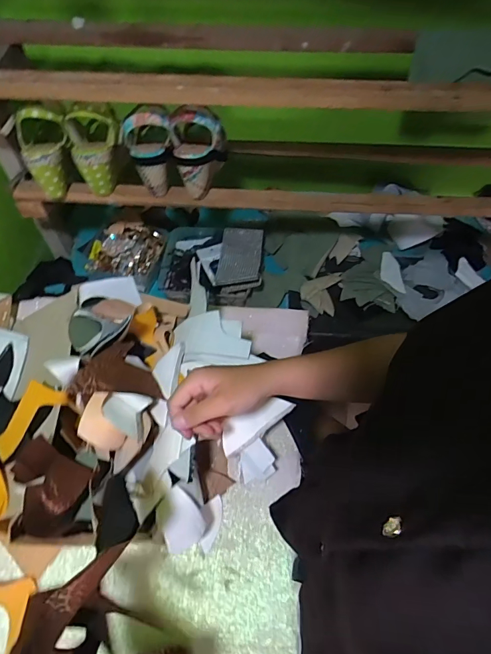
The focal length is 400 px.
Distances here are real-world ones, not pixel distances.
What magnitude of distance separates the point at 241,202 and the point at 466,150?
1.664 feet

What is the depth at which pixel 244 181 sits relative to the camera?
1.075m

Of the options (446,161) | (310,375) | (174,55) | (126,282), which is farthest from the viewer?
(446,161)

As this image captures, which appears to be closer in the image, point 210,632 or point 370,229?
point 210,632

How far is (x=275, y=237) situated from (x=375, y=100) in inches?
16.58

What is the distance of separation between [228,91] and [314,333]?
1.570ft

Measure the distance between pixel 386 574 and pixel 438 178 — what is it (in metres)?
1.051

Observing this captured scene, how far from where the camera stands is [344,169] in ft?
3.274

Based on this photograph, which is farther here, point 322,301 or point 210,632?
point 322,301

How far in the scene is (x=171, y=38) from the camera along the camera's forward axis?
67.2 cm

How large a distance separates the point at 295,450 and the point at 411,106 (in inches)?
20.98

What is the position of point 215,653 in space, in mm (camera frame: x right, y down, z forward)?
(-36, 394, 488)

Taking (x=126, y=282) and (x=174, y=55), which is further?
(x=174, y=55)

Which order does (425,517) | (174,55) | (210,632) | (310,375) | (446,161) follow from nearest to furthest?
(425,517) < (310,375) < (210,632) < (174,55) < (446,161)

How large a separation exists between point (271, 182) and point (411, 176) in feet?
1.175

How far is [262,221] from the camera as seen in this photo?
1.033m

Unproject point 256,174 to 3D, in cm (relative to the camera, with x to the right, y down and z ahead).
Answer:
(2.8, -39.5, 104.3)

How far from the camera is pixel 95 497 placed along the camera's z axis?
468mm

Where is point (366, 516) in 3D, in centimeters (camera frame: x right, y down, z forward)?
(8.6, 13.4, 28.6)

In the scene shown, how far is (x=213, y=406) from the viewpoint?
39.7 centimetres

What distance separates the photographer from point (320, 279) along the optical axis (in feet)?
3.038

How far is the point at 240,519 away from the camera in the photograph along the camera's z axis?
563 mm

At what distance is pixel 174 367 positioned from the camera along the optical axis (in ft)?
1.841
